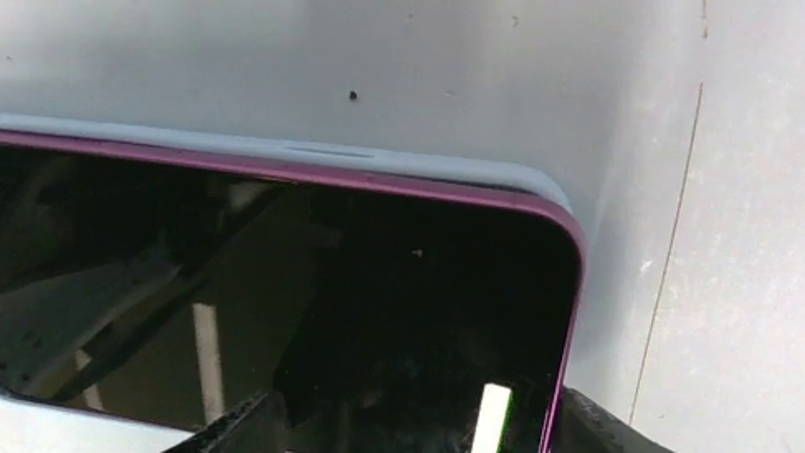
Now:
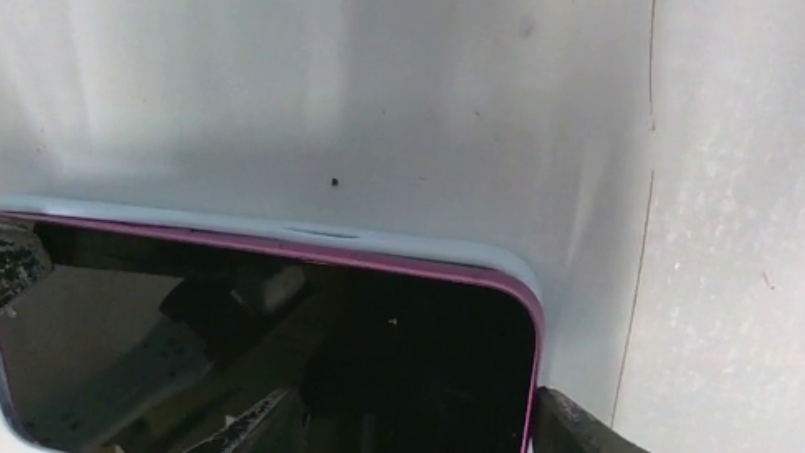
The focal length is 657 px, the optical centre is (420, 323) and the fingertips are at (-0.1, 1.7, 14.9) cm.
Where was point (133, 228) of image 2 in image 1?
[107, 149]
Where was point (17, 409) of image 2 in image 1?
out of view
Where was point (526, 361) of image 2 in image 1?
[567, 295]
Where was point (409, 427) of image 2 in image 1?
[435, 362]
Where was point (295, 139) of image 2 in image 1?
[296, 39]
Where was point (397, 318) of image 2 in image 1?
[422, 248]
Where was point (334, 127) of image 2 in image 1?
[347, 29]
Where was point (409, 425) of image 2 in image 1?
[435, 361]
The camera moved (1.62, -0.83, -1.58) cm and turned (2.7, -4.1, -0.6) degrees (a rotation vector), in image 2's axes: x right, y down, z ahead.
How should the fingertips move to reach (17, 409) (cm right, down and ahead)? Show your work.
In image 1: out of view, so can't triangulate
Estimated depth ~ 19.2 cm
Right of the camera ~ -12.0 cm
Down from the camera ~ 2.6 cm
Offset = (right, down, depth) - fingertips = (-12.0, 2.6, 19.2) - (-0.1, 1.7, 14.9) = (-11.9, 0.9, 4.3) cm
If I closed now, would that point be between the fingertips? no
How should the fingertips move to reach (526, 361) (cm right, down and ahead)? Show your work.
In image 1: (567, 295)
Lens distortion: small
Corrected for the turn = (567, 295) rotated by (-2.7, 4.1, 0.6) degrees = (617, 328)
Shift in x = 617 - 526 = 91 px
Pixels from centre = 617 - 420 = 197 px
Depth = (focal length * move right - pixels from centre * move ahead) / shift = (657 * 1.62 - 197 * (-1.58)) / 91 = (1064.34 - (-311.26)) / 91 = 1375.6 / 91 = 15.1 cm
Right of the camera = (x - centre x) * depth / focal length = (526 - 420) * 15.1 / 657 = 2.4 cm
Down from the camera = (y - centre y) * depth / focal length = (361 - 323) * 15.1 / 657 = 0.9 cm
Offset = (right, down, depth) - fingertips = (2.4, 0.9, 15.1) - (-0.1, 1.7, 14.9) = (2.5, -0.8, 0.2) cm
If I closed now, would that point be between the fingertips? maybe
